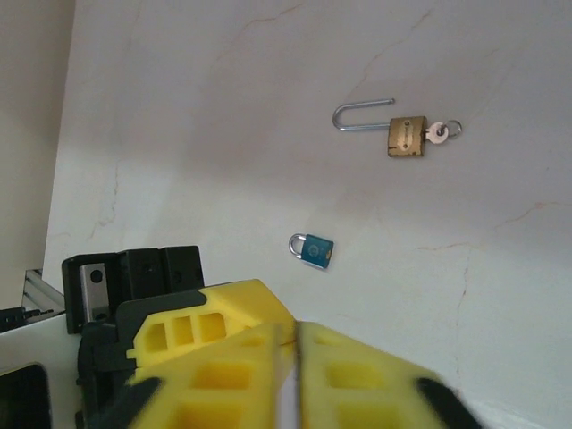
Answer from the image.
If the brass padlock located at (407, 136) and the small blue padlock located at (313, 251) were packed in a box in reverse order from how the photo shows them, which side would the brass padlock located at (407, 136) be on, right or left?
A) left
B) right
=> A
Treating the picture as a map oriented with north at the top, which is further south: the small blue padlock located at (313, 251) or the ringed key located at (440, 132)?
A) the ringed key
B) the small blue padlock
=> B
The brass padlock located at (407, 136) should sit in the middle of the final image. Trimming is not allowed, only adding canvas: which side, left or right?
A) left
B) right
=> B
If the small blue padlock located at (313, 251) were moved halfway toward the ringed key located at (440, 132), would it then be left of the ringed key located at (440, 132) in the camera's view?
A) yes
B) no
=> A
Compared with the spot now at the image centre, does the ringed key located at (440, 132) slip out of the picture earlier or later when the camera turns right?
A) earlier
B) later
=> B
